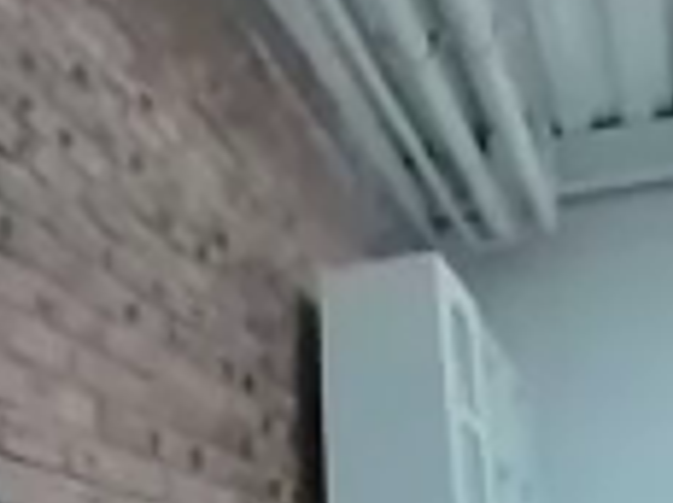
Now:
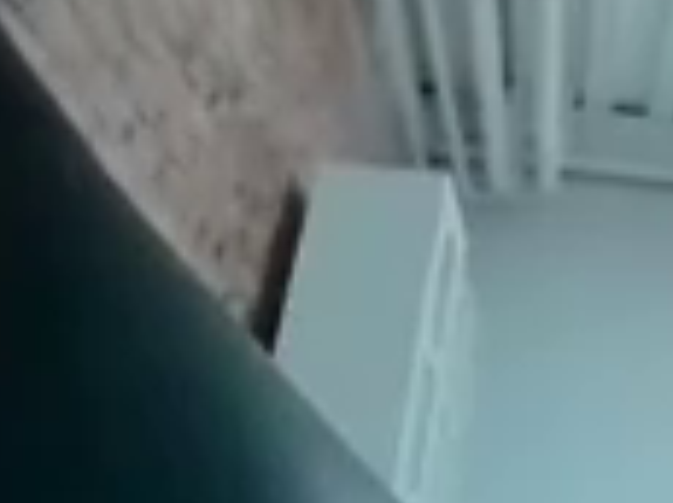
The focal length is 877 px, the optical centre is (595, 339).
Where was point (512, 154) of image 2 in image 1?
[505, 201]
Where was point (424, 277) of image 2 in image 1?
[440, 351]
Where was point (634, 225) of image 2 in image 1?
[643, 229]
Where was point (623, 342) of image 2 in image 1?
[660, 341]
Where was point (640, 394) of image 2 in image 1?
out of view
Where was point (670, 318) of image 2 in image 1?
out of view
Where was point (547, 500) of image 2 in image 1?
out of view
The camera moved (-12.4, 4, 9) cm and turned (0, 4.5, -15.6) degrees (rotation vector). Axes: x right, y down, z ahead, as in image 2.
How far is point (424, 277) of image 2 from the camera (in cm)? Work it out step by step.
In image 1: (440, 351)
Lens distortion: small
With the camera's turn undone = (440, 351) rotated by (0, -4.5, 15.6) degrees = (371, 299)
Parallax in x = 371 - 424 = -53 px
Pixels from centre = 371 - 595 = -224 px
Depth = (focal length * move right - pixels from centre * move ahead) / parallax = (877 * (-12.4) - (-224) * 9) / (-53) = (-10874.8 - (-2016)) / (-53) = -8858.8 / (-53) = 167.1 cm
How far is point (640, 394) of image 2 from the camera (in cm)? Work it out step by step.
In image 1: out of view, so can't triangulate
Depth ~ 303.1 cm
